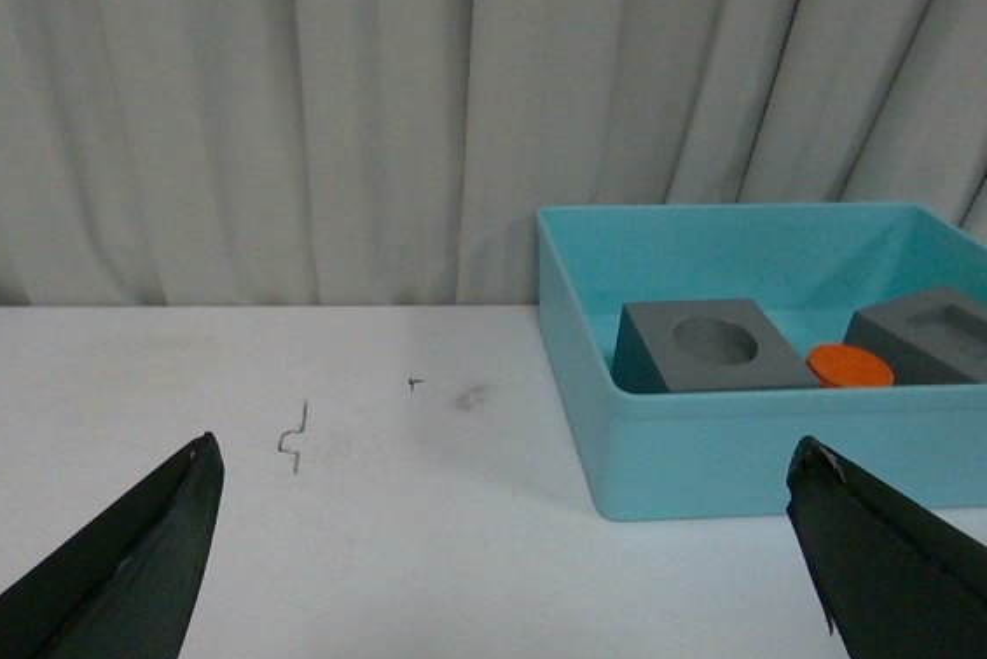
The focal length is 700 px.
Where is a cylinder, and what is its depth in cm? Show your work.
Pixel: (848, 367)
Opposite edges: (807, 365), (886, 365)
Size in pixels = 886 - 807 = 79 px
Actual size ≈ 4.7 cm
Depth = focal length * actual size / size in pixels = 700 * 4.7 / 79 = 41.6 cm
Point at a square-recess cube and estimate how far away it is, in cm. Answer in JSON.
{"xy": [926, 336], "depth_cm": 44.0}
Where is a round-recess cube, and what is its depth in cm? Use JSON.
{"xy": [717, 348], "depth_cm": 43.5}
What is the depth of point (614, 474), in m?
0.393
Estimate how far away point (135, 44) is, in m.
0.474
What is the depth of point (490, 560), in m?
0.395
